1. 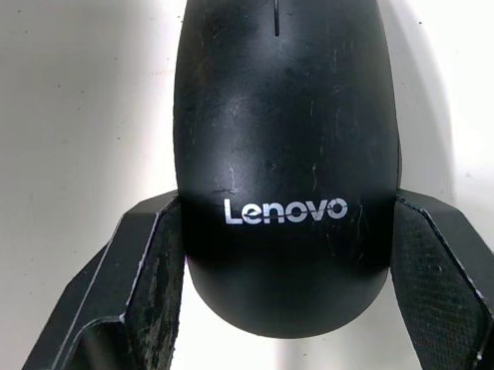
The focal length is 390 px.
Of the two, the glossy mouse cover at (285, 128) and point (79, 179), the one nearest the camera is the glossy mouse cover at (285, 128).
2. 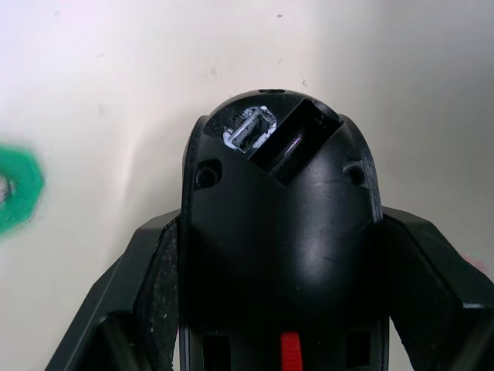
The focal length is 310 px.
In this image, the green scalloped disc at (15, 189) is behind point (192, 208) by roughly 6.6 cm.
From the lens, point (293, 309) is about 7.5 cm away.
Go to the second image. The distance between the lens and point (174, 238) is 7.8 cm.
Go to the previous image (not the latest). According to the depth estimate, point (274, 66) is 8.8 cm from the camera.
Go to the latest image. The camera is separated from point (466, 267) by 6.1 cm.
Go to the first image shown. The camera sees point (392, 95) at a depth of 9.7 cm.
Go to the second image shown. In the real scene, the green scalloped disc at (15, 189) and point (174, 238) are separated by 12.1 cm, point to point.
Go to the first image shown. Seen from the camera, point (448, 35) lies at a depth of 12.1 cm.
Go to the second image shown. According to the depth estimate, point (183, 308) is 7.8 cm from the camera.
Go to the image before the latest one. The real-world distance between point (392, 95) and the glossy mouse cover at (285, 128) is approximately 3.3 cm.
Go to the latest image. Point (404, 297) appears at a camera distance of 7.2 cm.
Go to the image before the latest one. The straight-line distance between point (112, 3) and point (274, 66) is 7.9 cm.
